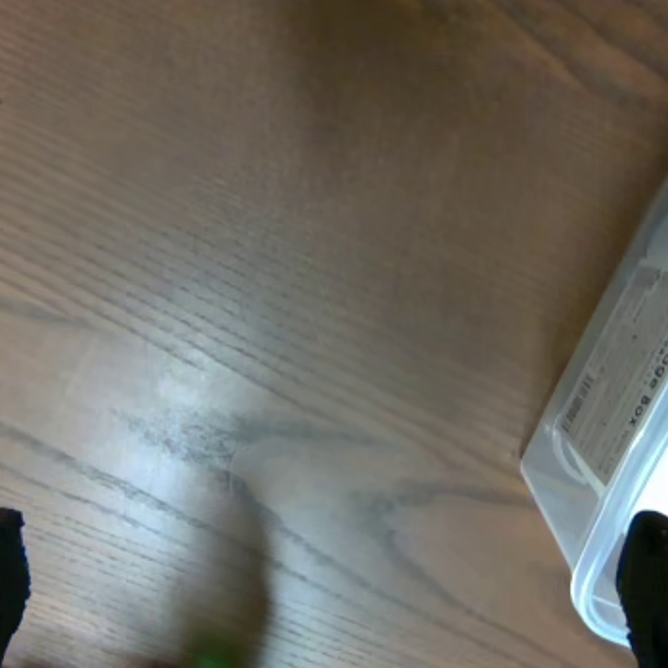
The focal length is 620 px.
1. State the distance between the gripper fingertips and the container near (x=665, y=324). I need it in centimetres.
My estimate: 17.8 cm.
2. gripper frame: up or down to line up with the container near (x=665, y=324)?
Move down.
